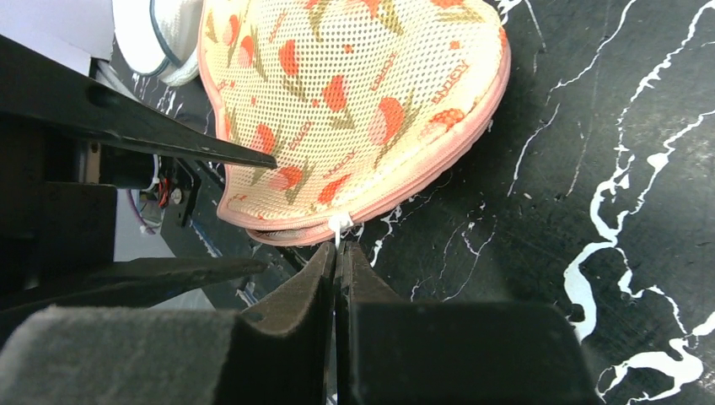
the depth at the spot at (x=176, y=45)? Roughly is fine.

14in

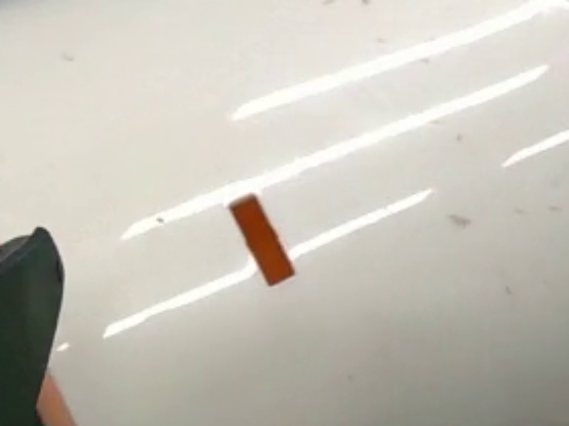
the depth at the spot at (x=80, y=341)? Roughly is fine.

8in

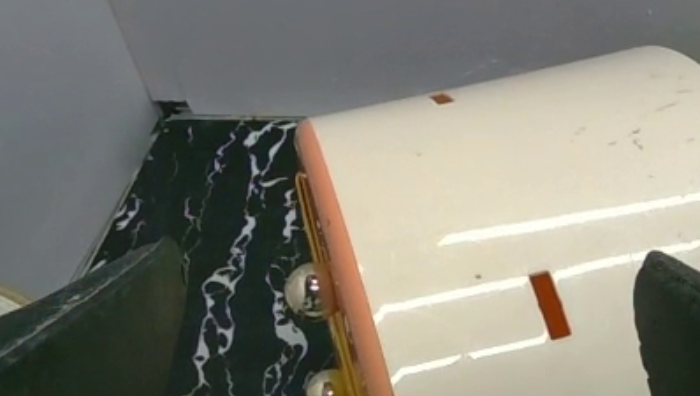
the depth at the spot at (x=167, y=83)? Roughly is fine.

29in

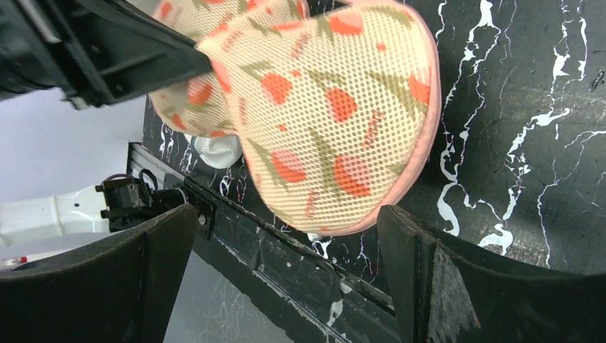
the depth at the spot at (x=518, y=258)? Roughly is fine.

10in

